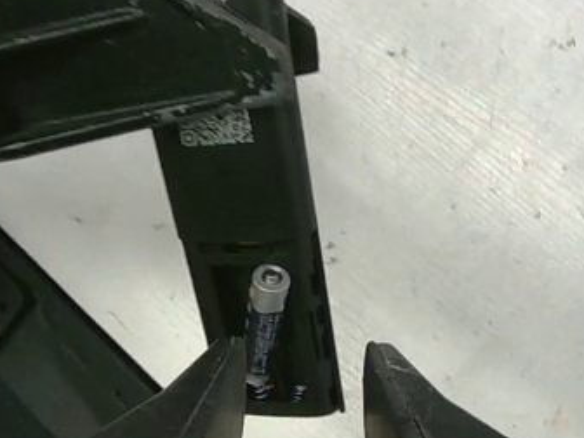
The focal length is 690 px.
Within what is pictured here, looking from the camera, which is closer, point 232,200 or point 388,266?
point 232,200

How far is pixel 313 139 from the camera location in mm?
357

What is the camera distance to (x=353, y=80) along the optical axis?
353 mm

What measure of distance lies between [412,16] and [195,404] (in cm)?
28.8

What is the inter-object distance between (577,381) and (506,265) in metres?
0.06

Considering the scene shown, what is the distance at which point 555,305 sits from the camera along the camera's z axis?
31.4 centimetres

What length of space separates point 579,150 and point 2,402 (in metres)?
0.34

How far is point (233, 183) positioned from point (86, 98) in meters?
0.04

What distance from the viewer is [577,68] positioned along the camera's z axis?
0.32m

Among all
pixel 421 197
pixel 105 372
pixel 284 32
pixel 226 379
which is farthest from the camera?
pixel 105 372

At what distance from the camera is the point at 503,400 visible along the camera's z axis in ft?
1.04

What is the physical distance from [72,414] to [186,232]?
0.25 meters

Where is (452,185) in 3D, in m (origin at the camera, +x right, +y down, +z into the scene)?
(0.078, -0.016, 0.333)

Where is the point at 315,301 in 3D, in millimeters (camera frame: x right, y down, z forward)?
(7, 23, 187)

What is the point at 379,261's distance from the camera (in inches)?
13.41

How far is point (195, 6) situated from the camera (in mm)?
151

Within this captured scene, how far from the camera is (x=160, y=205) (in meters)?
0.38

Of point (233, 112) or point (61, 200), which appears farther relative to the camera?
point (61, 200)

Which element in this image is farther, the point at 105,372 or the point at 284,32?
the point at 105,372

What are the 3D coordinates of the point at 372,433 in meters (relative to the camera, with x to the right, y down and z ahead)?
(0.015, 0.039, 0.122)

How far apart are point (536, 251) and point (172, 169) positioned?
0.671 ft

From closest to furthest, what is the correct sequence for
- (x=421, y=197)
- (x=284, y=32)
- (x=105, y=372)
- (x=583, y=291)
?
(x=284, y=32), (x=583, y=291), (x=421, y=197), (x=105, y=372)

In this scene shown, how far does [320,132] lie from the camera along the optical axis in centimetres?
35.6
